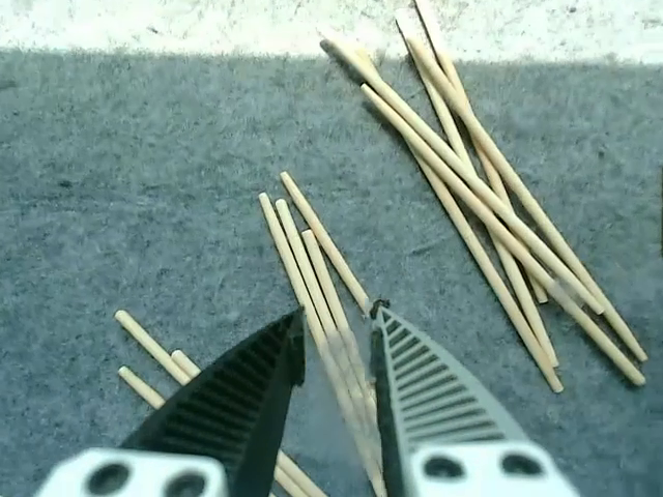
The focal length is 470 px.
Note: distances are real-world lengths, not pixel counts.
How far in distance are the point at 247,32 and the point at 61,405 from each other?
21.0 cm

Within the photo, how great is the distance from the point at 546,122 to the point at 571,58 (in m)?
0.037

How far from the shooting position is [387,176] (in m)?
0.236

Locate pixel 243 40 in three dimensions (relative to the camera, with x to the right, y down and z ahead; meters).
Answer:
(-0.046, -0.112, 0.249)

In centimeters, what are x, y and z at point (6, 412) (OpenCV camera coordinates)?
(-15.8, 7.8, 22.7)

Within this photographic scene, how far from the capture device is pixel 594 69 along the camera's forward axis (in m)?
0.240

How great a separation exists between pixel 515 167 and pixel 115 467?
218 mm

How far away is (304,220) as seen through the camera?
0.770ft

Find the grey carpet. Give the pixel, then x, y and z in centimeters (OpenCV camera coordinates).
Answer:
(135, 185), at (-10.0, -3.4, 23.9)

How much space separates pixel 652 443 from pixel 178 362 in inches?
8.88

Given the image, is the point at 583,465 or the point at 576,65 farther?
the point at 576,65

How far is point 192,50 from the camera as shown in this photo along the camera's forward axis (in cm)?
24.8

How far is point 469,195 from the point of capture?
0.230 meters

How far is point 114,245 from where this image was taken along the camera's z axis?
236mm

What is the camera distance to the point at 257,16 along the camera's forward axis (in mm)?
250

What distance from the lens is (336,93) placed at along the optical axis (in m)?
0.243
